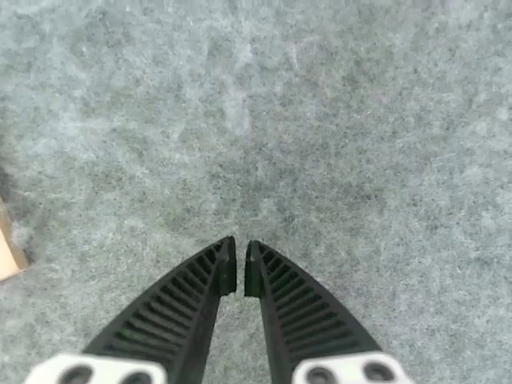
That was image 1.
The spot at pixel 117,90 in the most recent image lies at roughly 15.7 cm from the camera.
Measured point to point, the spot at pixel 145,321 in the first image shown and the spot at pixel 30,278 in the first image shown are 8.8 cm apart.
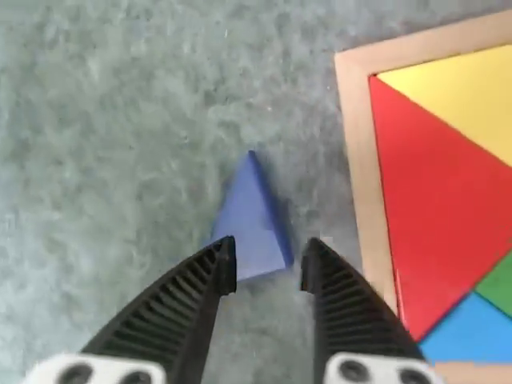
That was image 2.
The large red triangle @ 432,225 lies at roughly 12.0 cm from the camera.
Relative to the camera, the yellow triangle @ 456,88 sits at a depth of 11.3 cm.
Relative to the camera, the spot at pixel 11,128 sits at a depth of 18.6 cm.
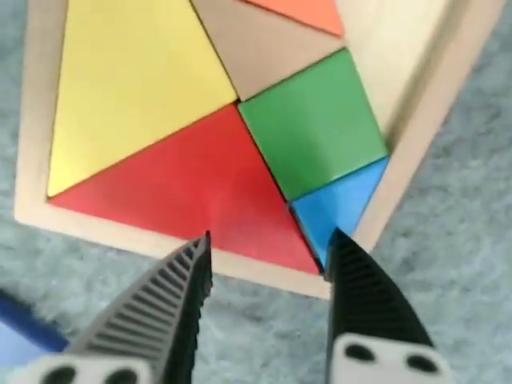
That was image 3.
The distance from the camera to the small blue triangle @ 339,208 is 12.1 cm.
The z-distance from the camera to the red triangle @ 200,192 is 11.7 cm.
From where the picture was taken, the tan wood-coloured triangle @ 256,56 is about 10.1 cm away.
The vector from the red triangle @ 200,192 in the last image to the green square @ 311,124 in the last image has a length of 4.1 cm.
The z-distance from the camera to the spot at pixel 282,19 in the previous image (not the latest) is 13.7 cm.
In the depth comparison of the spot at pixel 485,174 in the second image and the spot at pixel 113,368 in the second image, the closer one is the spot at pixel 113,368 in the second image.
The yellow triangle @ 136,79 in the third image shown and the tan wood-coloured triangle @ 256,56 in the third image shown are 3.5 cm apart.
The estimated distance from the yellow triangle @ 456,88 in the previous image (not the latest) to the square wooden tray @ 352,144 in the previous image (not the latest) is 3.5 cm.
